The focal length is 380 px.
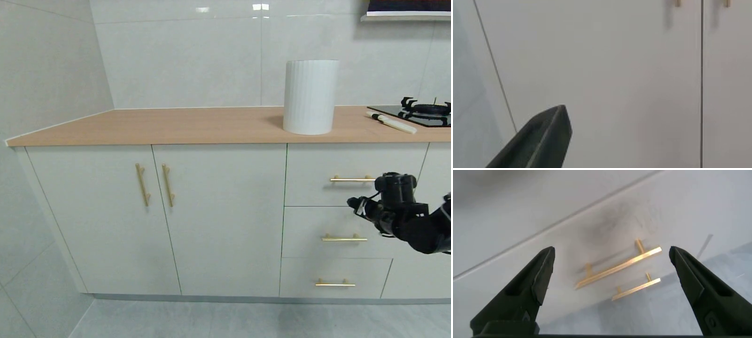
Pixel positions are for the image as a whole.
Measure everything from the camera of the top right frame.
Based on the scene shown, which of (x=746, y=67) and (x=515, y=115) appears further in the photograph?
(x=515, y=115)

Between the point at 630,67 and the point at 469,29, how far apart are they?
30.5 centimetres

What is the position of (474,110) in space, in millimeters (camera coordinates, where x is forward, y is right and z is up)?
(784, -241, -53)

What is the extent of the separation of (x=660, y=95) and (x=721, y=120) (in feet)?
0.448

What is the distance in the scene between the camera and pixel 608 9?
0.684 meters

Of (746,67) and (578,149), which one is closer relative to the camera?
(746,67)

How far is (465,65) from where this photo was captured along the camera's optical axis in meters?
0.767

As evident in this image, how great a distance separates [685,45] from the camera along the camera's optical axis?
67.8 centimetres

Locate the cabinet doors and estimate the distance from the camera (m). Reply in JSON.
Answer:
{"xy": [701, 36], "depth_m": 0.662}

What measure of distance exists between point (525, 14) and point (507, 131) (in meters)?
0.281

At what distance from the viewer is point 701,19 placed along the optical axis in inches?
25.50

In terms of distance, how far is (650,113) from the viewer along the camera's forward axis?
30.19 inches

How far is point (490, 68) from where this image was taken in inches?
31.74

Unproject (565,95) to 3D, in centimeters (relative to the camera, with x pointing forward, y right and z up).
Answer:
(79.5, -7.2, -2.6)

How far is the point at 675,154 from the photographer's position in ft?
2.646

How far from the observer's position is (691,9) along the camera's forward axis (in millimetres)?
643

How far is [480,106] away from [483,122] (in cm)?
3.3
